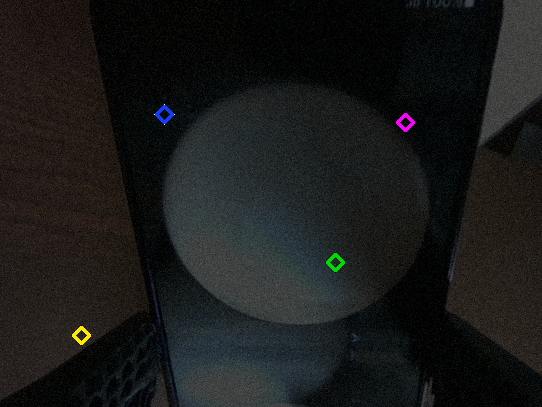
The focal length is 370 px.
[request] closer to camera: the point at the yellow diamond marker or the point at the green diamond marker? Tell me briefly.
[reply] The point at the green diamond marker is closest.
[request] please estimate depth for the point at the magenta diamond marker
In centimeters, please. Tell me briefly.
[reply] The depth is 7.3 cm.
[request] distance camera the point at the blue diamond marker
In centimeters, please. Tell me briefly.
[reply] Somewhere near 7.6 cm.
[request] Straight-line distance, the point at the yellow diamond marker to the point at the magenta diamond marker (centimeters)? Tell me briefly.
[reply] Somewhere around 40.1 cm.
